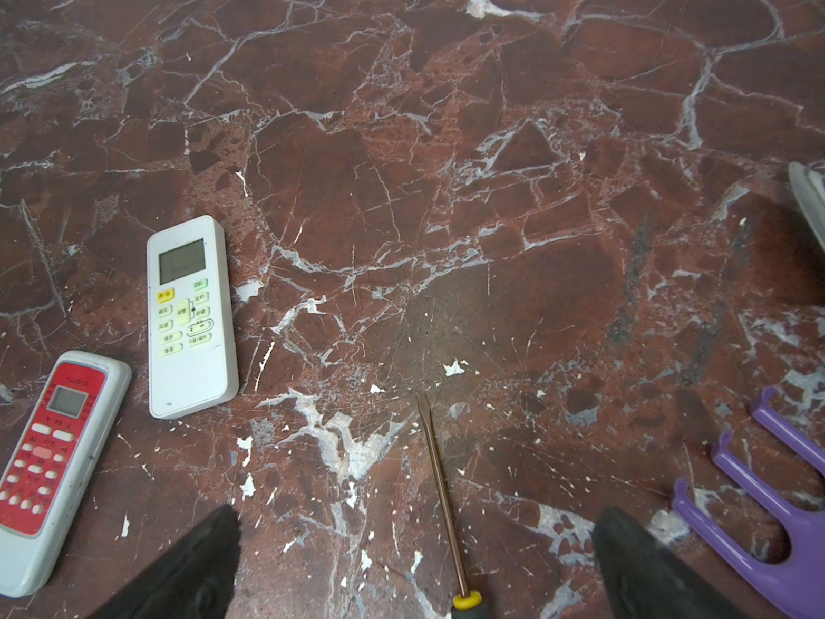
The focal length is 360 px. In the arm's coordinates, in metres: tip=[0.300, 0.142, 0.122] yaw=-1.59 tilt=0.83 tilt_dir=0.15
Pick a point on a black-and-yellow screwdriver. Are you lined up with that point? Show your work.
Black-and-yellow screwdriver: at (443, 494)
Going straight down, the gripper lands at: (445, 489)
Error right in the image ≈ -0.002 m
Error up in the image ≈ -0.002 m
Image right, in the arm's axes = (cos(yaw), sin(yaw)) = (cos(-1.59), sin(-1.59)) = (-0.019, -1.000)
Image up, in the arm's axes = (-sin(yaw), cos(yaw)) = (1.000, -0.019)
Move = error right × image right + error up × image up = -0.002 × (-0.019, -1.000) + (-0.002) × (1.000, -0.019) = (-0.002, 0.002) m
Target = tip + move = (0.300, 0.142) + (-0.002, 0.002) = (0.298, 0.144) m
Length of the move = √((-0.002)² + 0.002²) = 0.003 m
Lined up (within 0.02 m)? 0.003 < 0.02, so yes
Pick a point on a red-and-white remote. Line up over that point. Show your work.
Red-and-white remote: at (47, 470)
Going straight down, the gripper lands at: (445, 489)
Error right in the image ≈ -0.252 m
Error up in the image ≈ 0.009 m
Image right, in the arm's axes = (cos(yaw), sin(yaw)) = (cos(-1.59), sin(-1.59)) = (-0.019, -1.000)
Image up, in the arm's axes = (-sin(yaw), cos(yaw)) = (1.000, -0.019)
Move = error right × image right + error up × image up = -0.252 × (-0.019, -1.000) + 0.009 × (1.000, -0.019) = (0.014, 0.252) m
Target = tip + move = (0.300, 0.142) + (0.014, 0.252) = (0.314, 0.394) m
Length of the move = √(0.014² + 0.252²) = 0.252 m
Lined up to begin with (within 0.02 m)? 0.252 ≥ 0.02, so no
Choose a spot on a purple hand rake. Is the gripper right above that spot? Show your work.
Purple hand rake: at (817, 525)
Going straight down, the gripper lands at: (445, 489)
Error right in the image ≈ 0.170 m
Error up in the image ≈ -0.013 m
Image right, in the arm's axes = (cos(yaw), sin(yaw)) = (cos(-1.59), sin(-1.59)) = (-0.019, -1.000)
Image up, in the arm's axes = (-sin(yaw), cos(yaw)) = (1.000, -0.019)
Move = error right × image right + error up × image up = 0.170 × (-0.019, -1.000) + (-0.013) × (1.000, -0.019) = (-0.016, -0.170) m
Target = tip + move = (0.300, 0.142) + (-0.016, -0.170) = (0.284, -0.028) m
Length of the move = √((-0.016)² + (-0.170)²) = 0.171 m
Lined up (within 0.02 m)? 0.171 ≥ 0.02, so no
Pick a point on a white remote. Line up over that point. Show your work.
White remote: at (190, 317)
Going straight down, the gripper lands at: (445, 489)
Error right in the image ≈ -0.167 m
Error up in the image ≈ 0.099 m
Image right, in the arm's axes = (cos(yaw), sin(yaw)) = (cos(-1.59), sin(-1.59)) = (-0.019, -1.000)
Image up, in the arm's axes = (-sin(yaw), cos(yaw)) = (1.000, -0.019)
Move = error right × image right + error up × image up = -0.167 × (-0.019, -1.000) + 0.099 × (1.000, -0.019) = (0.102, 0.165) m
Target = tip + move = (0.300, 0.142) + (0.102, 0.165) = (0.402, 0.307) m
Length of the move = √(0.102² + 0.165²) = 0.194 m
Lined up to begin with (within 0.02 m)? 0.194 ≥ 0.02, so no
